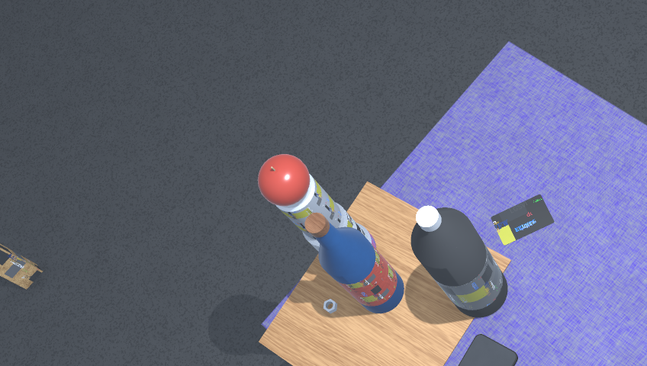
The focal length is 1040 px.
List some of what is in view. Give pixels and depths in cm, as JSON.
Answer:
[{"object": "card", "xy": [522, 219], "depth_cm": 162.2}]

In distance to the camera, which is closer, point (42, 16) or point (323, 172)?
point (323, 172)

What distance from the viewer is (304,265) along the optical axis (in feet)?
8.180

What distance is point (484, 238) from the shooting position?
1.633m

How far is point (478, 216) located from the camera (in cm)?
165.1

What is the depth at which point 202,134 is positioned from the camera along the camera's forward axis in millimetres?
2755

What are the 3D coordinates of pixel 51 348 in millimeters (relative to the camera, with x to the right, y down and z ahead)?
(-695, 424, 2651)

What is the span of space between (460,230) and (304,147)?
1.286 metres

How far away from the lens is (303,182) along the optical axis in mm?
1421

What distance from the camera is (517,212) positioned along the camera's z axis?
1630mm

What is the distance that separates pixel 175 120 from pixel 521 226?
4.603 ft

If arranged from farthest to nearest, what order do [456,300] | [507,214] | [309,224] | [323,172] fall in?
1. [323,172]
2. [507,214]
3. [456,300]
4. [309,224]

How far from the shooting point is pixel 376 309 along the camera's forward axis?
1620 millimetres

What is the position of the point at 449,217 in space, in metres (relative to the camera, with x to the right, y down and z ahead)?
(0.165, 0.046, 1.365)

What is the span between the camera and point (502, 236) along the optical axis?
1.623 m

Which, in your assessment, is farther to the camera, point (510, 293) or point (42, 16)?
point (42, 16)

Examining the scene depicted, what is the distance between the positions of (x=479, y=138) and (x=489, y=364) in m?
0.381

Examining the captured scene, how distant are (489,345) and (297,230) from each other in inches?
40.99
